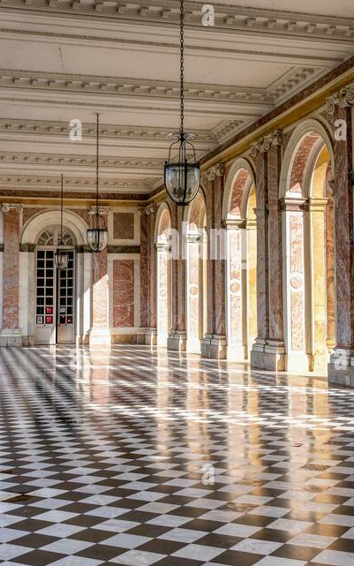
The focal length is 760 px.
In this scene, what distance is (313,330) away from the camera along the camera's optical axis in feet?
54.0

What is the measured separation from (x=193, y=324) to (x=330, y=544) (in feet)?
63.9

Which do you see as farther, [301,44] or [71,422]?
[301,44]

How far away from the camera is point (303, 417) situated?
9.95 metres

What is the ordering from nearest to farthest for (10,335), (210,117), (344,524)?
(344,524) < (210,117) < (10,335)

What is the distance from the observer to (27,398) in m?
12.4

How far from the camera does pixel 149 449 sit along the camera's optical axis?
7.92m

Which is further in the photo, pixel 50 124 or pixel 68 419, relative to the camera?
pixel 50 124

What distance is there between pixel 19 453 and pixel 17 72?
950 centimetres

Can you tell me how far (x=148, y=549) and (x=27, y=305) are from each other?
2455 cm

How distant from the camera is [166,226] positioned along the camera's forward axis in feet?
90.4

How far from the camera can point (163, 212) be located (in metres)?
27.4

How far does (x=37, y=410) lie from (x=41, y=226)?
1845 centimetres

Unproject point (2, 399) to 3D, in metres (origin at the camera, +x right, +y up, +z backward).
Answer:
(-2.77, -1.86, -12.22)

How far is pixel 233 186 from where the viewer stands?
19781 mm

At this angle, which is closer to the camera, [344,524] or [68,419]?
[344,524]

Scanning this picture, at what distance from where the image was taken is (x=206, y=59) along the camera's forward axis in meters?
14.2

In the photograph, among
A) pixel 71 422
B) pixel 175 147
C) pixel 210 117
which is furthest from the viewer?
pixel 175 147

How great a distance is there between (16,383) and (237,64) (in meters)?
7.47

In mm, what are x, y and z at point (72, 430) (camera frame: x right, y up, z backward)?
(-1246, -1772, -9193)

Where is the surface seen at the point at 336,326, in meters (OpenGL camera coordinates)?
(3.01, -0.82, -14.19)

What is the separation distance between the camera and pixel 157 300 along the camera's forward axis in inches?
1139

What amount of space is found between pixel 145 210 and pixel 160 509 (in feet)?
80.8
